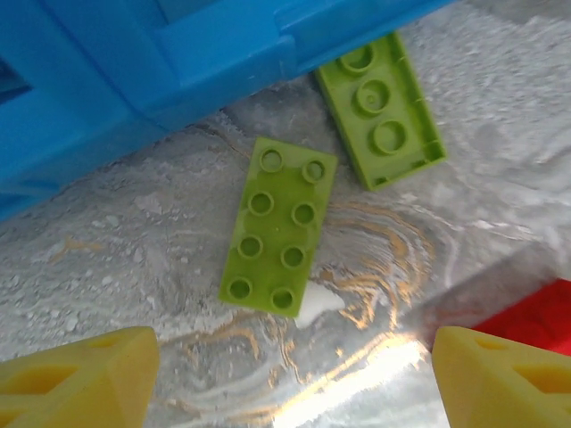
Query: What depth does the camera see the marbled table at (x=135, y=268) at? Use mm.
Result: 138
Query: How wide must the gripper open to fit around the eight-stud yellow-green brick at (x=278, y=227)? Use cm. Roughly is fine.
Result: 3
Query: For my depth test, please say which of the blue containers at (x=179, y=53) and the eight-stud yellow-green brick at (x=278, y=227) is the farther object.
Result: eight-stud yellow-green brick
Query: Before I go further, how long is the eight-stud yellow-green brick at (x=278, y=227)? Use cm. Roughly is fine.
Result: 6
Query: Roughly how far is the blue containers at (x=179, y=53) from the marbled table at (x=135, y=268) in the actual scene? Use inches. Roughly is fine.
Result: 4
